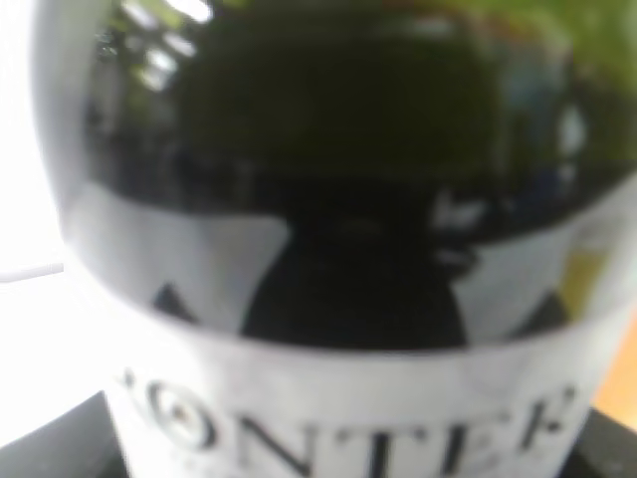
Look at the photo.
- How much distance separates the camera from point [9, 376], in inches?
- 7.7 in
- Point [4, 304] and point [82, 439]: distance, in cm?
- 19.9 cm
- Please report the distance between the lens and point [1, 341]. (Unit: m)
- 0.211 m
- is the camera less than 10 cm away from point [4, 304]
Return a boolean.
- false
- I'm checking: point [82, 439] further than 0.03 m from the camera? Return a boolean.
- true
